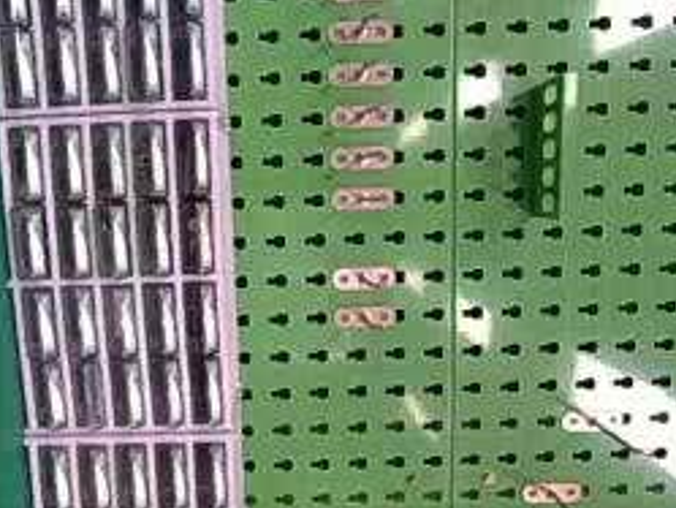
Input: Would you say the spot at 522,251 sits under 100 centimetres away from the camera? Yes or no?
Output: yes
Input: What is the distance between the camera and the spot at 465,191?
Output: Looks like 75.5 centimetres.
Input: closest to cam between the spot at 348,349 and the spot at 42,302?
Output: The spot at 42,302 is in front.
Input: the depth at the spot at 354,259?
Output: That's 74.9 centimetres.
Input: How far off is the spot at 433,256 from whoever took this picture?
Output: Close to 75.9 centimetres.
Input: What's the depth of the spot at 623,400 in this frame?
Output: Around 80.0 centimetres.
